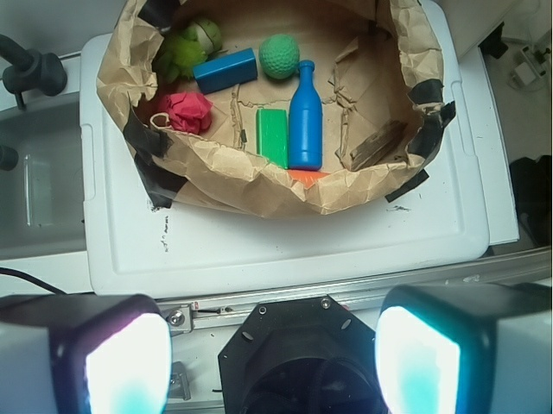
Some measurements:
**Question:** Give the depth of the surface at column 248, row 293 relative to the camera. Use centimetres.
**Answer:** ~27.1 cm

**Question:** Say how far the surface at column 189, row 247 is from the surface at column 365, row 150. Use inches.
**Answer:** ~7.7 in

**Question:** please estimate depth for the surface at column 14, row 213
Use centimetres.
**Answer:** ~29.7 cm

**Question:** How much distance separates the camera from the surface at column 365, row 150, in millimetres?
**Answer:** ~277 mm

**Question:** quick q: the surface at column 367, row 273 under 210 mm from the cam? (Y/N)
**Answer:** N

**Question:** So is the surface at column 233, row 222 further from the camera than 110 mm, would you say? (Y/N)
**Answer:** Y

